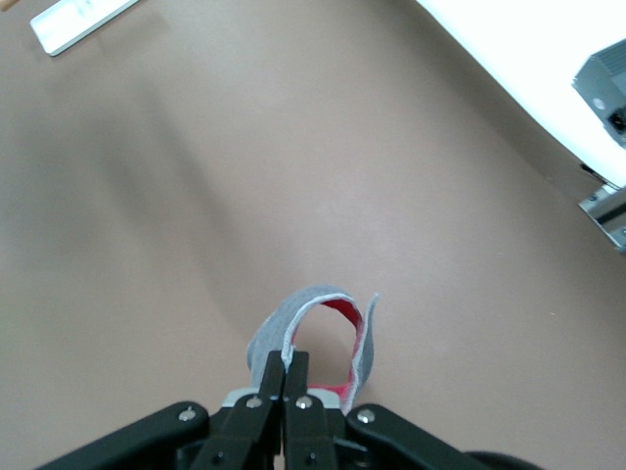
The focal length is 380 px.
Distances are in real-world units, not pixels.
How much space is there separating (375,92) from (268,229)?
27.6cm

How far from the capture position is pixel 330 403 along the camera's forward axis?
0.130m

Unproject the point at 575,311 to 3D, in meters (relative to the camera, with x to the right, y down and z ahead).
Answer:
(0.328, 0.095, 0.473)

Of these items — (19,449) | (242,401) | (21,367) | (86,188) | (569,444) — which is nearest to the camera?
(242,401)

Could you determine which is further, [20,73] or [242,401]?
[20,73]

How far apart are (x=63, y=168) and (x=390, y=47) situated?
593 mm

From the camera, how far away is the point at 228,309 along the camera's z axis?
21.06 inches

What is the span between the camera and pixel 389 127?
58.0 centimetres

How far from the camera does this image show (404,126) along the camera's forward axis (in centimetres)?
57.7

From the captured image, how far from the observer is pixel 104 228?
0.601 meters

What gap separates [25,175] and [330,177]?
53.5 centimetres

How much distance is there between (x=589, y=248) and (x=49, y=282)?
0.785 meters

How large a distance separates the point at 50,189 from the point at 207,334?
1.268 feet

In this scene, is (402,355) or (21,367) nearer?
(402,355)

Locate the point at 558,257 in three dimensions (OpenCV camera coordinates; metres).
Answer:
(0.319, 0.027, 0.494)

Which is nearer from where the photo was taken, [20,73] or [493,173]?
[493,173]

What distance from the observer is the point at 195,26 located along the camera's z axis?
692mm

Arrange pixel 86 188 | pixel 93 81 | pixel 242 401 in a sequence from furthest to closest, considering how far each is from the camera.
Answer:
pixel 93 81 > pixel 86 188 > pixel 242 401

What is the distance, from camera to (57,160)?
25.72 inches

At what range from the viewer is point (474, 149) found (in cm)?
55.2

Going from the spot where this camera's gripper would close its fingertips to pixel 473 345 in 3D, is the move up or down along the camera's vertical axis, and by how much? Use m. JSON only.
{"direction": "down", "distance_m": 0.078}

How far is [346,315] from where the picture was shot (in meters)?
0.333

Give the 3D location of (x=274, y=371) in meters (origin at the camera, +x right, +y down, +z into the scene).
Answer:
(-0.015, 0.050, 0.139)

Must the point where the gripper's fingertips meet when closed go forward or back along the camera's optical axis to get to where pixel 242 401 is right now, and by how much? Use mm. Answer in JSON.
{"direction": "back", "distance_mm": 47}

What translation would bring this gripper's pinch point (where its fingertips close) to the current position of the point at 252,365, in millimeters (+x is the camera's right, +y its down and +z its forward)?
(-25, 14, 53)

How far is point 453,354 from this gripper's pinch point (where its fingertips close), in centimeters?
37.7

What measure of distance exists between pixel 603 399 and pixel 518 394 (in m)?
0.093
